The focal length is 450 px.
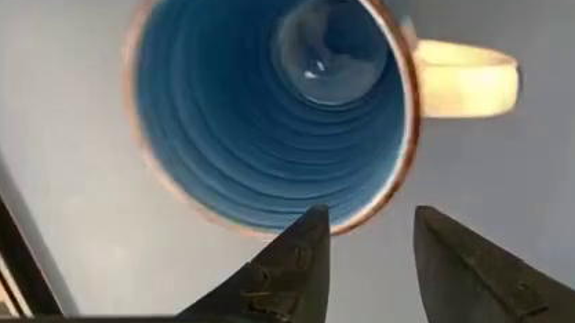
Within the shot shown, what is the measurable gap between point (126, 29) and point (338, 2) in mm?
124

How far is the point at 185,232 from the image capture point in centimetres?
29.6

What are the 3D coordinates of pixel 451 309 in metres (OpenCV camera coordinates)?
(0.030, 0.027, 0.079)

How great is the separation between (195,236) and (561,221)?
214mm

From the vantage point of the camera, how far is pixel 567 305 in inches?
2.28

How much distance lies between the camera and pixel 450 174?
0.224 m

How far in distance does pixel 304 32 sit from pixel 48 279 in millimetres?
285

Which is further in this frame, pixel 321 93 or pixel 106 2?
pixel 106 2

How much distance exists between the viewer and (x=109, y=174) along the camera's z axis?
0.973 feet

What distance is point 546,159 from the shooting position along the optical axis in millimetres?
205

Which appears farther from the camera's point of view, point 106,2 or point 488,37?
point 106,2

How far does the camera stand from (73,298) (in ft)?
1.173

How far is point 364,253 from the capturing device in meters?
0.260

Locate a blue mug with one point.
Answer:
(273, 101)

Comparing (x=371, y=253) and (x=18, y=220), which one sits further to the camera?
(x=18, y=220)

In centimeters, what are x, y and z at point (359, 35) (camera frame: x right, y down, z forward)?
(3.2, -5.7, 19.6)

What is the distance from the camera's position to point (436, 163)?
0.224 meters

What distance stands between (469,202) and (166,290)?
21.5cm
